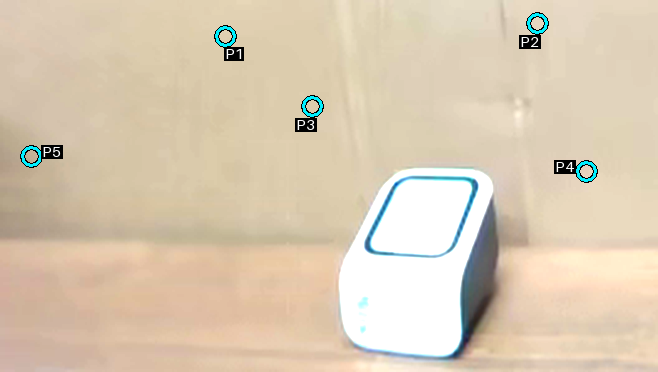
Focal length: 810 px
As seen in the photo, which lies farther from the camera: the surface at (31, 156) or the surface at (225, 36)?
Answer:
The surface at (31, 156).
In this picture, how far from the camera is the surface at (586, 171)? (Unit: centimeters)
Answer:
About 63.2 centimeters.
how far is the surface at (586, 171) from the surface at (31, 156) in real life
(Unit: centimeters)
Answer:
About 57.5 centimeters.
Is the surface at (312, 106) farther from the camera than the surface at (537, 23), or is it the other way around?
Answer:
The surface at (312, 106).
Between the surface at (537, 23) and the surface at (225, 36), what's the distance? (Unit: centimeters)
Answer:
About 28.3 centimeters.
